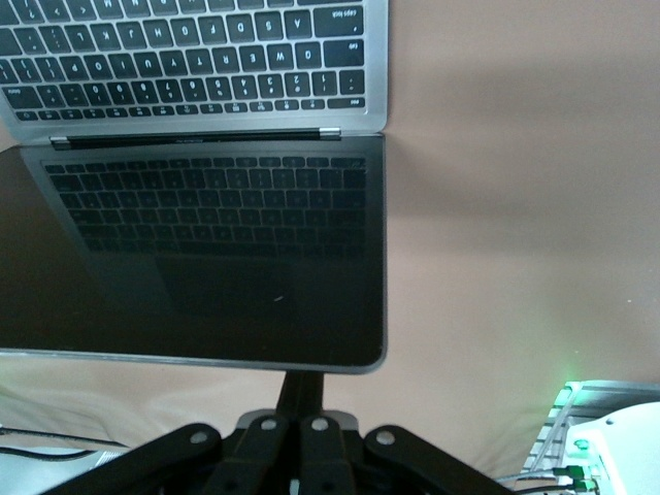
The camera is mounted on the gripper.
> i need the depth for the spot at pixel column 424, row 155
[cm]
Its depth is about 30.6 centimeters.
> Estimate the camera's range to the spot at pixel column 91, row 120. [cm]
30.7 centimeters or so.
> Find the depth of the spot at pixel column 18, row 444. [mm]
Looks like 644 millimeters.
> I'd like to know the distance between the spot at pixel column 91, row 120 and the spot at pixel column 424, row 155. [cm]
25.9 centimeters
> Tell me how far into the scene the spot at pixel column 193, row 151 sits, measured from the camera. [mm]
Roughly 294 millimeters.
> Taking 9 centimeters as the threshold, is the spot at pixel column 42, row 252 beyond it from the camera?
yep
